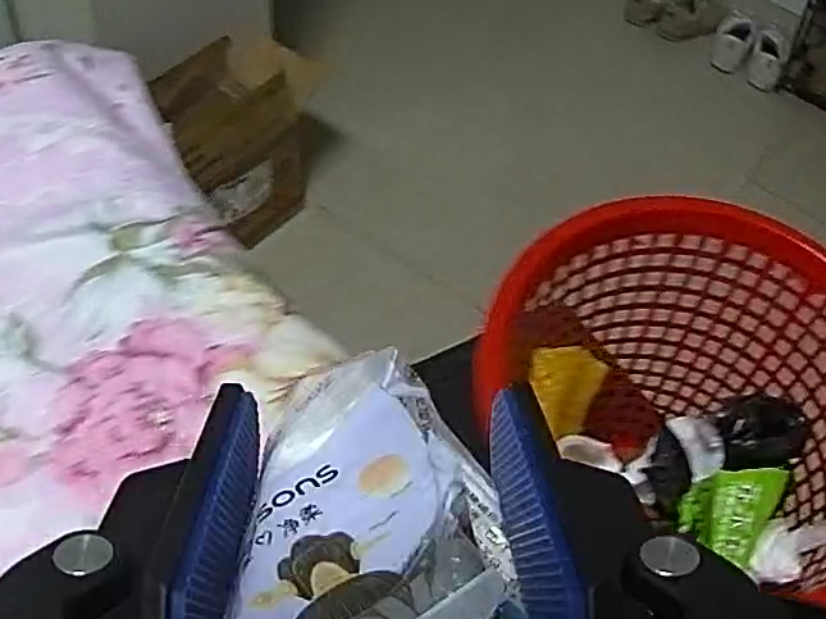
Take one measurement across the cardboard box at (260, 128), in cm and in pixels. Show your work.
Physical size ≈ 28.2 cm
Opposite edges: (208, 46), (304, 196)
Apparent size = √((304 − 208)² + (196 − 46)²) = 178 px
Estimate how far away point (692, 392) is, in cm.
41.8
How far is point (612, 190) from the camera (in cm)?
135.5
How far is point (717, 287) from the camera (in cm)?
37.5
